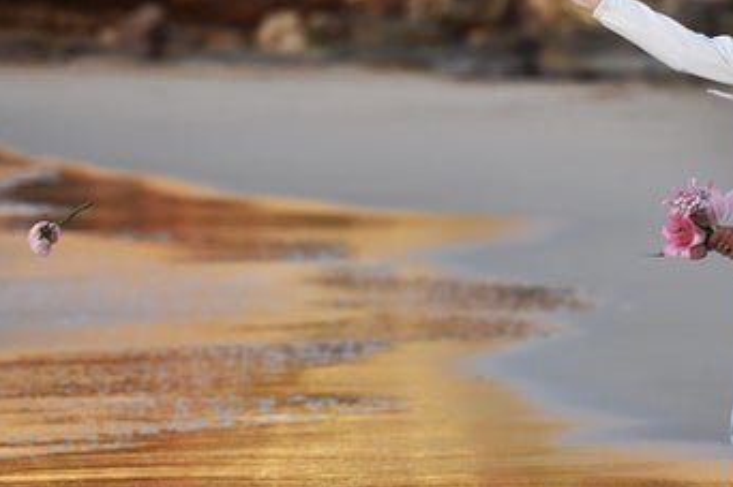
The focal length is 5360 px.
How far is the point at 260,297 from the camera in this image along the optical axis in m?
26.4

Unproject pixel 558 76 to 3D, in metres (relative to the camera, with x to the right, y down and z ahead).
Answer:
(2.73, -2.38, 76.24)

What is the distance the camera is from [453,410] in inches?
734

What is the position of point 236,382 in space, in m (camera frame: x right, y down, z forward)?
(-0.49, 0.52, 20.12)

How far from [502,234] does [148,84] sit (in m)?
37.9

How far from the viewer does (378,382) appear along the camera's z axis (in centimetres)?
2011

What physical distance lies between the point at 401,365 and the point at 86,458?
4742 mm

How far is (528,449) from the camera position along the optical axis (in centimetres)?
1687

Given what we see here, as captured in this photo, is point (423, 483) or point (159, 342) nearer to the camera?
point (423, 483)

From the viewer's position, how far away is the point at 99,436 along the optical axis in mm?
17476

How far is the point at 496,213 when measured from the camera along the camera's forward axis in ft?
119

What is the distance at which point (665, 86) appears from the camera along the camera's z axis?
2791 inches

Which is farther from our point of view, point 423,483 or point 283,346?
point 283,346

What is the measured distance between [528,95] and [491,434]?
48.1 m

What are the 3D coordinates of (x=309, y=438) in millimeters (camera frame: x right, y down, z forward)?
(-182, 626, 17241)

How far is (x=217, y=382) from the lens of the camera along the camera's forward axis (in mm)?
20140

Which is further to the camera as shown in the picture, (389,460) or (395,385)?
(395,385)

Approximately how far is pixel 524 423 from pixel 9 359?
4.15 metres

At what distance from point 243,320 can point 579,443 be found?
734 centimetres

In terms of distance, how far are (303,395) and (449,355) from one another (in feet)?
8.77

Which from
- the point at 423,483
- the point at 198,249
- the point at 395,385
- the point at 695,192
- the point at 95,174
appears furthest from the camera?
the point at 95,174

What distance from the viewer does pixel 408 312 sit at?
25168 mm

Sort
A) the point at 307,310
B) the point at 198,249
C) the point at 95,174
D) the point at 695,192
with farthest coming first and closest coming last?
the point at 95,174, the point at 198,249, the point at 307,310, the point at 695,192
